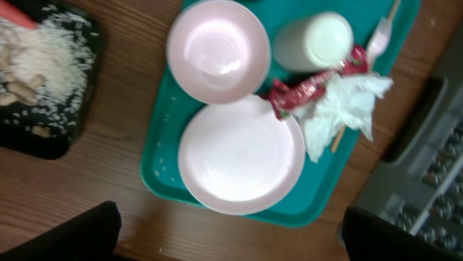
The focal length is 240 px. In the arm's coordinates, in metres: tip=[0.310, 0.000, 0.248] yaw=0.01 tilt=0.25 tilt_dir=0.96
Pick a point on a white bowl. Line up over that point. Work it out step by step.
White bowl: pixel (219, 54)
Where the gripper would land: (206, 112)
Error right in the image ≈ 0.020 m
Error up in the image ≈ 0.076 m
Image right, in the arm's axes = (cos(yaw), sin(yaw)) = (cos(0.01), sin(0.01)) = (1.000, 0.010)
Image up, in the arm's axes = (-sin(yaw), cos(yaw)) = (-0.010, 1.000)
Move = error right × image right + error up × image up = 0.020 × (1.000, 0.010) + 0.076 × (-0.010, 1.000) = (0.019, 0.076) m
Target = tip + move = (0.310, 0.000) + (0.019, 0.076) = (0.329, 0.076) m
Length of the move = √(0.019² + 0.076²) = 0.078 m
Lined up before the move (within 0.02 m)? 0.078 ≥ 0.02, so no
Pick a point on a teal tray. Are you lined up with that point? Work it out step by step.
Teal tray: pixel (298, 209)
Where the gripper would land: (206, 112)
Error right in the image ≈ 0.156 m
Error up in the image ≈ -0.175 m
Image right, in the arm's axes = (cos(yaw), sin(yaw)) = (cos(0.01), sin(0.01)) = (1.000, 0.010)
Image up, in the arm's axes = (-sin(yaw), cos(yaw)) = (-0.010, 1.000)
Move = error right × image right + error up × image up = 0.156 × (1.000, 0.010) + (-0.175) × (-0.010, 1.000) = (0.158, -0.173) m
Target = tip + move = (0.310, 0.000) + (0.158, -0.173) = (0.468, -0.173) m
Length of the move = √(0.158² + (-0.173)²) = 0.234 m
Lined up (within 0.02 m)? 0.234 ≥ 0.02, so no
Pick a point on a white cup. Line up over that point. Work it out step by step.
White cup: pixel (314, 42)
Where the gripper would land: (206, 112)
Error right in the image ≈ 0.112 m
Error up in the image ≈ 0.086 m
Image right, in the arm's axes = (cos(yaw), sin(yaw)) = (cos(0.01), sin(0.01)) = (1.000, 0.010)
Image up, in the arm's axes = (-sin(yaw), cos(yaw)) = (-0.010, 1.000)
Move = error right × image right + error up × image up = 0.112 × (1.000, 0.010) + 0.086 × (-0.010, 1.000) = (0.111, 0.087) m
Target = tip + move = (0.310, 0.000) + (0.111, 0.087) = (0.421, 0.087) m
Length of the move = √(0.111² + 0.087²) = 0.141 m
Lined up before the move (within 0.02 m)? 0.141 ≥ 0.02, so no
